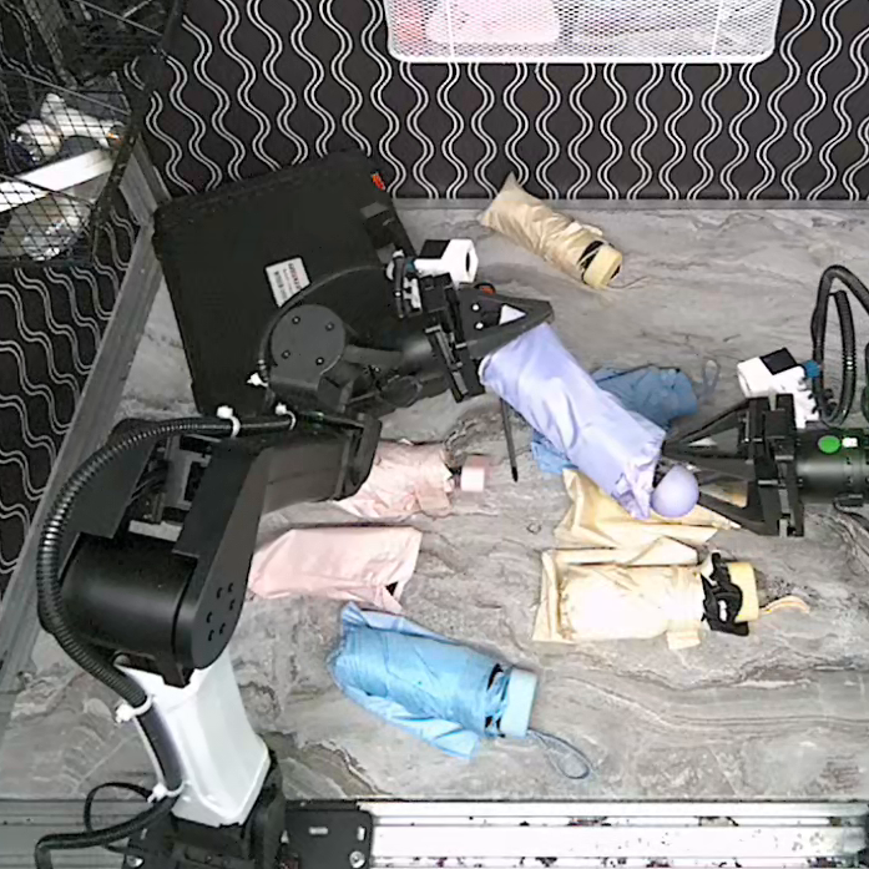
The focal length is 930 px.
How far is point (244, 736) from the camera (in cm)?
63.9
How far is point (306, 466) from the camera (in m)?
0.662
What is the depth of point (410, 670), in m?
0.809
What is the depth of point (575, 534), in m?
0.925
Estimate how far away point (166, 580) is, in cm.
49.5
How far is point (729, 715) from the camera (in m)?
0.835
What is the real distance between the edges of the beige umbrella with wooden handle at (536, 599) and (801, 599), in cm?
25.1
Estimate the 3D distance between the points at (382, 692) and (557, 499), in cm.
25.5
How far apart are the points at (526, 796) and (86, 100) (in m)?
0.786
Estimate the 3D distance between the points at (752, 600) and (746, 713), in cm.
9.8
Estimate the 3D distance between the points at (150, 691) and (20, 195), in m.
0.418
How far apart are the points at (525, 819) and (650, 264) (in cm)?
63.9
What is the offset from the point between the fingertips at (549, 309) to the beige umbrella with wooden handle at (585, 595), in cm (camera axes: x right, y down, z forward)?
3.3, 26.3, 6.9
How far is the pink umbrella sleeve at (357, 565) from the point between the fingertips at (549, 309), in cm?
31.2
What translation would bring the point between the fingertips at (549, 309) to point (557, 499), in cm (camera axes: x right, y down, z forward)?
0.9, 19.7, 17.5
